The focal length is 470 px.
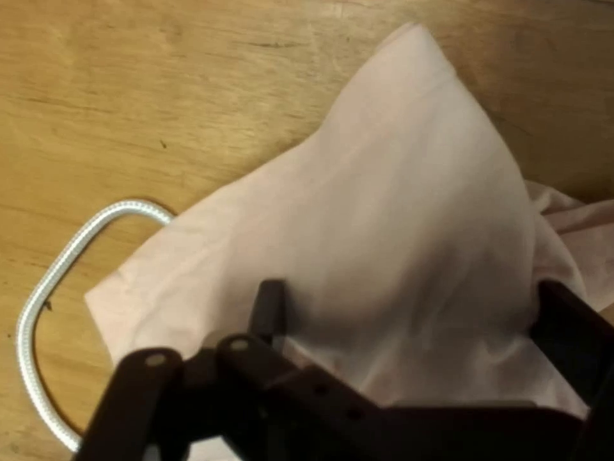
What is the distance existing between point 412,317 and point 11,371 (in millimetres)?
195

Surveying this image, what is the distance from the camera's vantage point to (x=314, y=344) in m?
0.163

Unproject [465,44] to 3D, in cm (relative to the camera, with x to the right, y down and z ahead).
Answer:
(5.6, -6.6, 16.4)

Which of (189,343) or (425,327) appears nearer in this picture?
(425,327)

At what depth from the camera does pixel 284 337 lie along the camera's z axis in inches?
6.07

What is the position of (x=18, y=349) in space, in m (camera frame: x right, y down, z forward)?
(-0.134, 0.056, 0.222)

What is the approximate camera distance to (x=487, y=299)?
154 mm

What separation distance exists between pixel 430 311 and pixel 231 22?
0.416ft

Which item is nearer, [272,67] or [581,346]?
[581,346]

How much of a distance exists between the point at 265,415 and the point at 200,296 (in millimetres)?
93

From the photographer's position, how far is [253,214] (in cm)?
18.0

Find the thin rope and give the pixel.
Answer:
(27, 332)

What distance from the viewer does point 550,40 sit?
16.0cm

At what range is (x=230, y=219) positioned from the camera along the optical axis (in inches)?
7.25

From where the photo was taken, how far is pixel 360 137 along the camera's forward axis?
16.3 cm

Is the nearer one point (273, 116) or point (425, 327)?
point (425, 327)

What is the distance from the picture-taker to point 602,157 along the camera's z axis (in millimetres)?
166

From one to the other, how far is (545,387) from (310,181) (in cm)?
10.7
